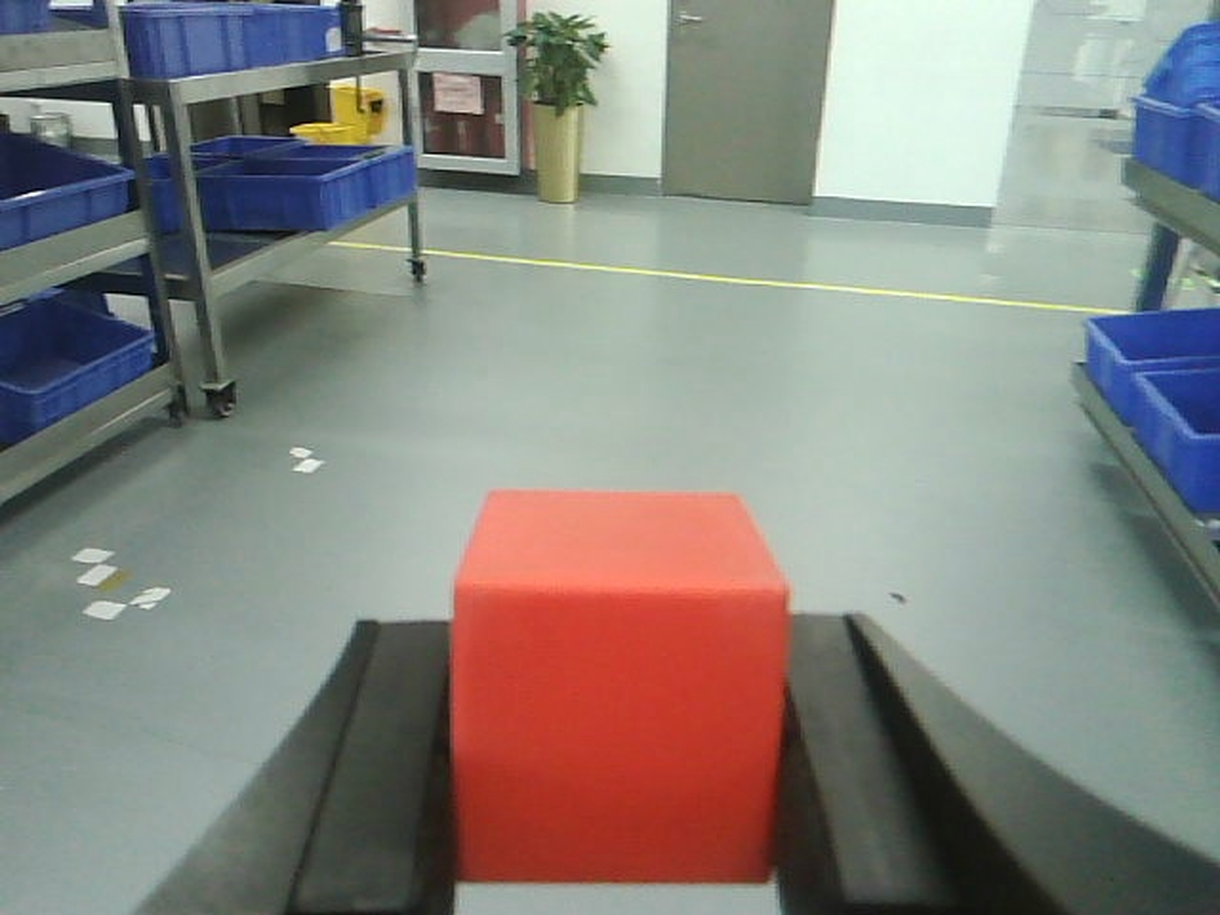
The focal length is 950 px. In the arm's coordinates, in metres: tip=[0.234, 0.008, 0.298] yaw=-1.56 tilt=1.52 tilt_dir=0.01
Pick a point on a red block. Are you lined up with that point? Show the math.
Red block: pixel (620, 715)
Spot straight below the gripper: (605, 663)
Gap right in the image ≈ 0.001 m
Gap up in the image ≈ -0.024 m
Image right, in the arm's axes = (cos(yaw), sin(yaw)) = (cos(-1.56), sin(-1.56)) = (0.011, -1.000)
Image up, in the arm's axes = (-sin(yaw), cos(yaw)) = (1.000, 0.011)
Move = gap right · image right + gap up · image up = 0.001 · (0.011, -1.000) + (-0.024) · (1.000, 0.011) = (-0.024, -0.001) m
New position = tip + move = (0.234, 0.008) + (-0.024, -0.001) = (0.210, 0.007) m
Length of the move = √((-0.024)² + (-0.001)²) = 0.024 m
Lined up (within 0.02 m)? 0.024 ≥ 0.02, so no
